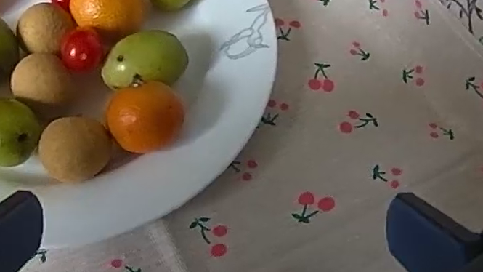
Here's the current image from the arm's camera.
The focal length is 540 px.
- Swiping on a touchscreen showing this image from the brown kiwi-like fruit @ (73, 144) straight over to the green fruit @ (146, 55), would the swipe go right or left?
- right
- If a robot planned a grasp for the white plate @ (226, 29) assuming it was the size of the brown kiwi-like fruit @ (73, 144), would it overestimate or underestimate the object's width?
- underestimate
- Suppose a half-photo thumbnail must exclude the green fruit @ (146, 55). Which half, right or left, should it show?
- right
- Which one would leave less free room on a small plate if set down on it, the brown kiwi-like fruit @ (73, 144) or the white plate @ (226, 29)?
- the white plate
